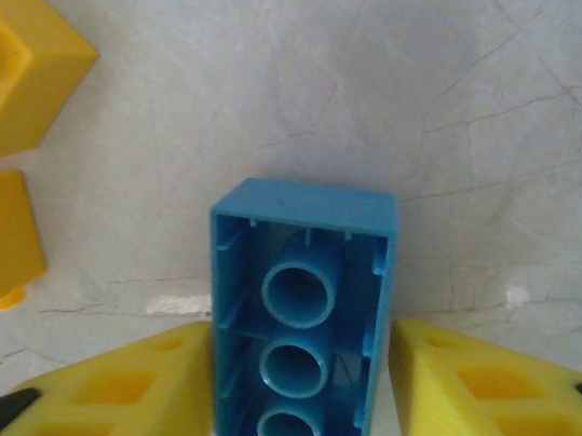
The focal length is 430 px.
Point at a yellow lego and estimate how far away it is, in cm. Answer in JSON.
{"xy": [23, 59], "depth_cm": 7.7}
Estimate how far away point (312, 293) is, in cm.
7.9
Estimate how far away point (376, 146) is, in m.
0.087
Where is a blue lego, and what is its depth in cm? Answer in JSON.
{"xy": [303, 254], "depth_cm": 7.1}
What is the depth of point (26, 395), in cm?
6.2
